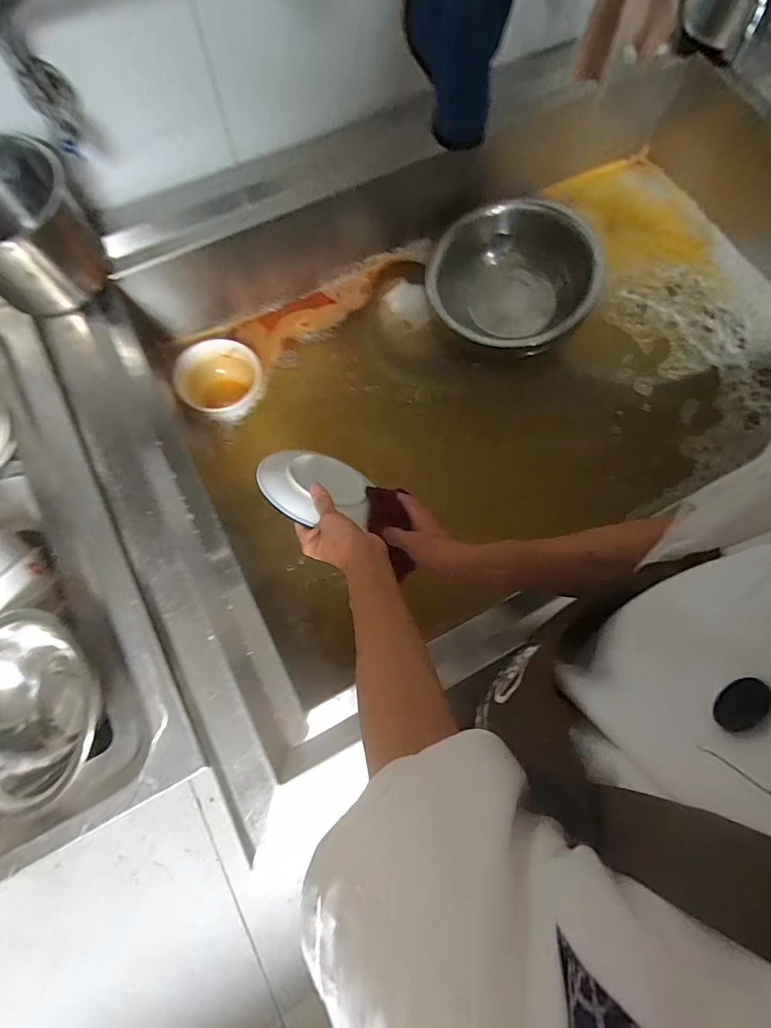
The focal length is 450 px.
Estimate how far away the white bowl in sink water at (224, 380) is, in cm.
72.6
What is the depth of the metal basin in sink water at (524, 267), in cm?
73.2
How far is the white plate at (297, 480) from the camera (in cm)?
52.8
